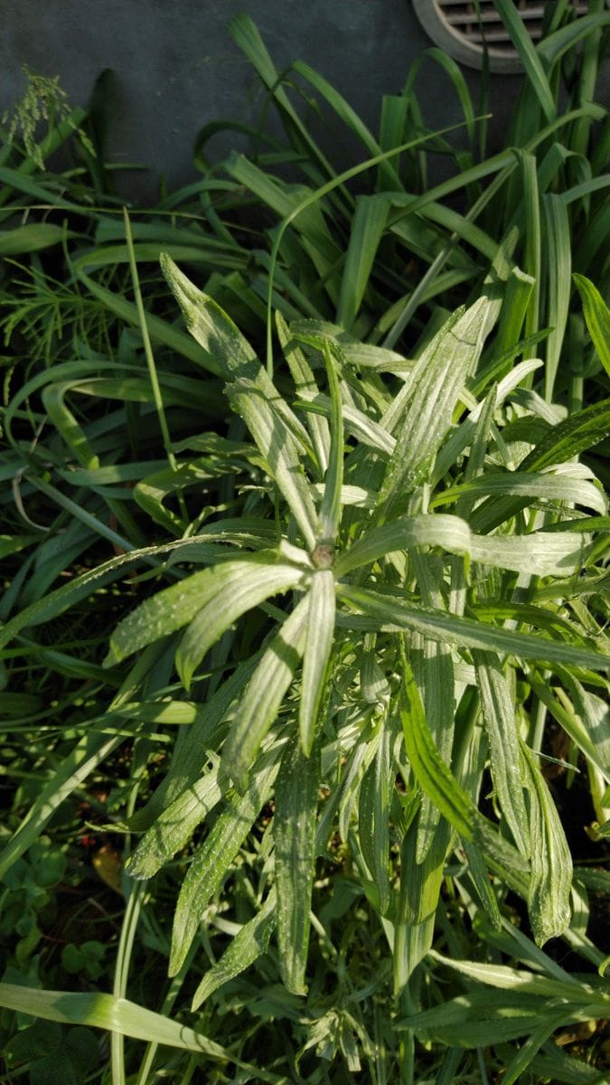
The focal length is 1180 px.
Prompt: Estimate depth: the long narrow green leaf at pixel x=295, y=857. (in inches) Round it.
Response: About 16in from the camera.

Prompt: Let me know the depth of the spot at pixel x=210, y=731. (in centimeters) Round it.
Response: Approximately 48cm.

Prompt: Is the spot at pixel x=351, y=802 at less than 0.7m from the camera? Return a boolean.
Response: True

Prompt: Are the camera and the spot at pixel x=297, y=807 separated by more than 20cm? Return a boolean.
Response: True

